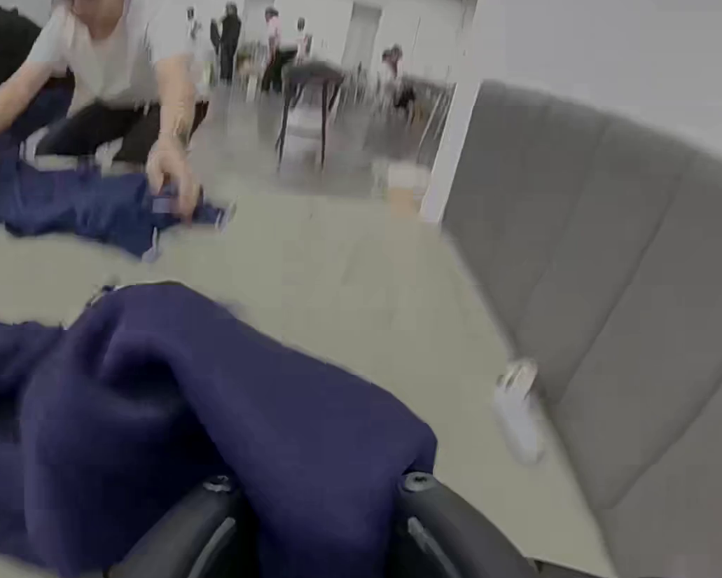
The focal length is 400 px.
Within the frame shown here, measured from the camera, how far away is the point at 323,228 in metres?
0.793

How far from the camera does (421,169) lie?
140.14 inches

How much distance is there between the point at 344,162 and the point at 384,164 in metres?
0.365

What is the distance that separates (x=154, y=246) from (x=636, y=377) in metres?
0.681

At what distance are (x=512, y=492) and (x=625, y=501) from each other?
128mm

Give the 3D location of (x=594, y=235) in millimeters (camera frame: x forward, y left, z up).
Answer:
(448, -295, 67)

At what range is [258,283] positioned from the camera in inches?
22.59

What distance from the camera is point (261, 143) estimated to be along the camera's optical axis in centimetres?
337.9

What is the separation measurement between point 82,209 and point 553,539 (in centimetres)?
81.5

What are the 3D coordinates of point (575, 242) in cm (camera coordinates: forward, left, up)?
(48.3, -28.6, 6.0)

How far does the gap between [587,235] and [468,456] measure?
0.310m

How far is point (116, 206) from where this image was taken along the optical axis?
0.575 metres

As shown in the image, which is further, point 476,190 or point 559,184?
point 476,190

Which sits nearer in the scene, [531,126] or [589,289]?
[589,289]

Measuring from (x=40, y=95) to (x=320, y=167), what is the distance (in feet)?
7.002

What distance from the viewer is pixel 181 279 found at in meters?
0.530

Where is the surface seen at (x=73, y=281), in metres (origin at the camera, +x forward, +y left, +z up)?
(0.458, 0.398, 0.009)

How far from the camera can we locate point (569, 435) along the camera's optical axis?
1.421ft

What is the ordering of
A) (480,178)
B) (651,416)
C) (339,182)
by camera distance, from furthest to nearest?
(339,182)
(480,178)
(651,416)

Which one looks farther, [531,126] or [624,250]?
[531,126]

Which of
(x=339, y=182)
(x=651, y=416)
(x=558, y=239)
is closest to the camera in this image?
(x=651, y=416)

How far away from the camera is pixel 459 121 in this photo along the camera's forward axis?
1192 mm

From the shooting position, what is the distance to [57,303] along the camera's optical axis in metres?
0.418
